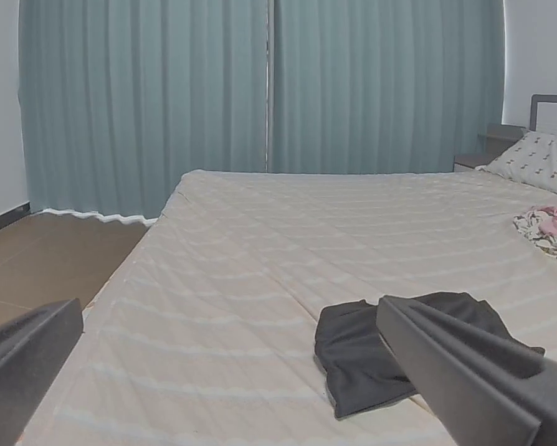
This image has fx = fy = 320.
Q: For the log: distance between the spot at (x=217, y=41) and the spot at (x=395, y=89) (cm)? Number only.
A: 112
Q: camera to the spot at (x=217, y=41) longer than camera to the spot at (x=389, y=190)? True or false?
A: True.
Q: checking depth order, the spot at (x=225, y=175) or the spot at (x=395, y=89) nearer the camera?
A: spot at (x=225, y=175)
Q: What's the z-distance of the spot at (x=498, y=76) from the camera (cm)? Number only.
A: 185
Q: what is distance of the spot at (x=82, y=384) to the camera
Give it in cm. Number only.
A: 36
